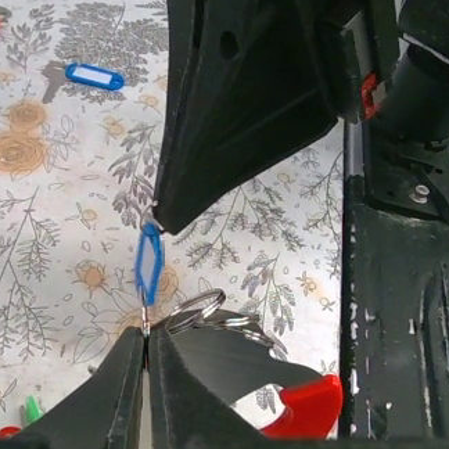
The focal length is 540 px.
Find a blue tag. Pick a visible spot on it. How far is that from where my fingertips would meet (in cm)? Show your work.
Where the fingertips would meet: at (143, 337), depth ≈ 14.9 cm
Blue tag: at (87, 75), depth ≈ 43.1 cm
Forward = object depth − fingertip depth = 43.1 − 14.9 = 28.2 cm
Right of the fingertips ≈ -5.2 cm
Down from the fingertips ≈ -17.5 cm
Straight-line distance = √(forward² + right² + down²) = √(28.2² + (-5.2)² + (-17.5)²) = 33.6 cm
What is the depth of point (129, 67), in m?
0.45
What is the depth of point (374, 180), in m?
0.39
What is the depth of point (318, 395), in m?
0.17
